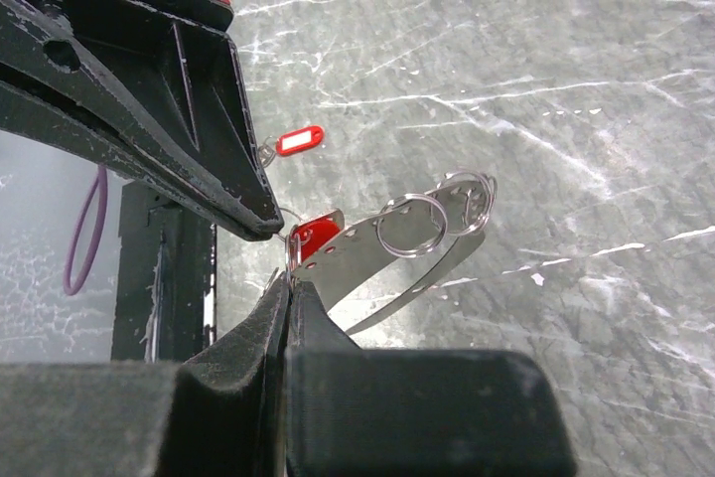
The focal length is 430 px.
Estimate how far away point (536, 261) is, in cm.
28.4
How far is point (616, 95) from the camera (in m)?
0.30
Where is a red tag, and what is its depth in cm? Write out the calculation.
Location: (297, 141)
Endpoints: (276, 148), (323, 133)
Size in pixels = sqrt((323 - 276)^2 + (148 - 133)^2) = 49 px
Physical size: about 4.7 cm
Depth = focal length * physical size / size in pixels = 430 * 4.7 / 49 = 41.2 cm
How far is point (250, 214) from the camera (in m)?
0.14
